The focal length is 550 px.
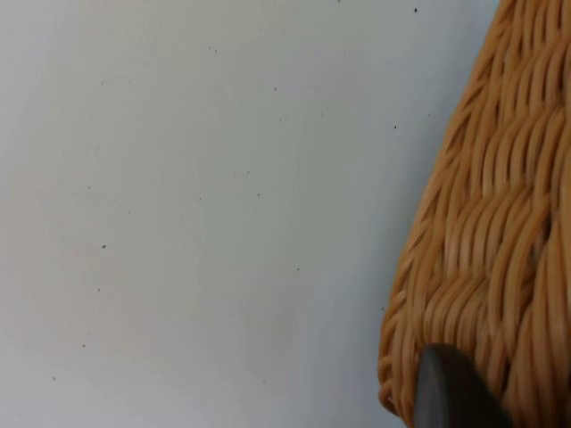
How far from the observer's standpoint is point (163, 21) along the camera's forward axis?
0.684 ft

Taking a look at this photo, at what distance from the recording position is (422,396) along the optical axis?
11.2cm

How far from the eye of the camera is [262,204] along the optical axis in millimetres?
230

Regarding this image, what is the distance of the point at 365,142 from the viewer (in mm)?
273

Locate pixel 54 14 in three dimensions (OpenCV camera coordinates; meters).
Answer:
(-0.078, -0.069, 0.183)

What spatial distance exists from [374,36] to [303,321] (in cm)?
15.0

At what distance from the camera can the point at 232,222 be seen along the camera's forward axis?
220mm

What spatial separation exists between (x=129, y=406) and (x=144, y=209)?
0.068 metres

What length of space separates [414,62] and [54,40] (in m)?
0.193

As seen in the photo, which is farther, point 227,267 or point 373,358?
point 373,358

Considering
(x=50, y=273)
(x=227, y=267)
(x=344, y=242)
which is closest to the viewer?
(x=50, y=273)

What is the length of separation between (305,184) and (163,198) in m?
0.070

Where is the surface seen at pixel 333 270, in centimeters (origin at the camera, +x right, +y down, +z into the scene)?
(2.1, 2.2, 25.4)

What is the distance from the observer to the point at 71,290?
180 mm

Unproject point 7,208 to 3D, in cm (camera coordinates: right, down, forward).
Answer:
(-8.6, -0.5, 17.0)

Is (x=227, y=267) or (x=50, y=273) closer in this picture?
(x=50, y=273)

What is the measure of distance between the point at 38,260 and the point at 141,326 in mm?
42

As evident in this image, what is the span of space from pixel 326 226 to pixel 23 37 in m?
0.142

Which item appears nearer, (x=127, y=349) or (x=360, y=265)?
(x=127, y=349)

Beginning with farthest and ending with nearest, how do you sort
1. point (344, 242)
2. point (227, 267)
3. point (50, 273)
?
point (344, 242) → point (227, 267) → point (50, 273)

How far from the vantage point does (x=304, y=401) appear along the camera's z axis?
239mm

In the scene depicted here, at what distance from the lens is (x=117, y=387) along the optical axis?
187mm

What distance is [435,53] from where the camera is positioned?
322mm
